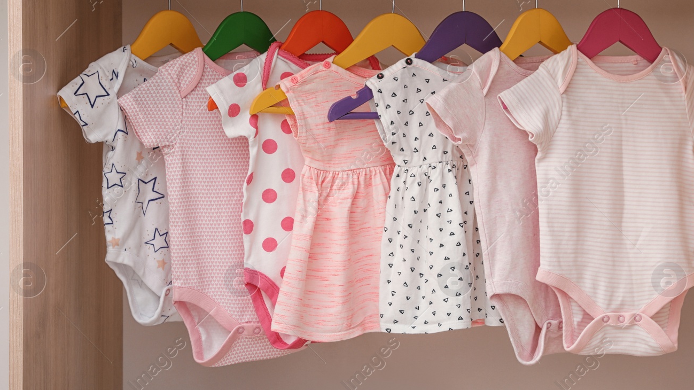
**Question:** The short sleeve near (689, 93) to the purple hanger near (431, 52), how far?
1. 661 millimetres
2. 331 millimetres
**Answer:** 2. 331 millimetres

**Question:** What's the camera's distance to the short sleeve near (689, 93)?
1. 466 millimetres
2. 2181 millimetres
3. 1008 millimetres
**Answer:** 3. 1008 millimetres

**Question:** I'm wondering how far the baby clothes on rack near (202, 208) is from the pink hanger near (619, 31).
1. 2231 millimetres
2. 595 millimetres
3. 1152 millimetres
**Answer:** 2. 595 millimetres

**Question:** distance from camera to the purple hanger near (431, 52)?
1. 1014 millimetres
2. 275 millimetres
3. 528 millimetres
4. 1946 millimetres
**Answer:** 1. 1014 millimetres

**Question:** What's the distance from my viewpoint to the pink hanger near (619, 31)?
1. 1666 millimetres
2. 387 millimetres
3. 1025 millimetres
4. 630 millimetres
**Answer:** 3. 1025 millimetres

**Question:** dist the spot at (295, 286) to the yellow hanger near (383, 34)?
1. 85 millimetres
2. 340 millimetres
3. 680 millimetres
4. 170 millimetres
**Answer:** 2. 340 millimetres

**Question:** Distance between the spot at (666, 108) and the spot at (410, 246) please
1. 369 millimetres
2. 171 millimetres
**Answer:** 1. 369 millimetres

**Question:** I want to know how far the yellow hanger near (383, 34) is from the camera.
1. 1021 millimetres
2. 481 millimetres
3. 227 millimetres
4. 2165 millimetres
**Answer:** 1. 1021 millimetres

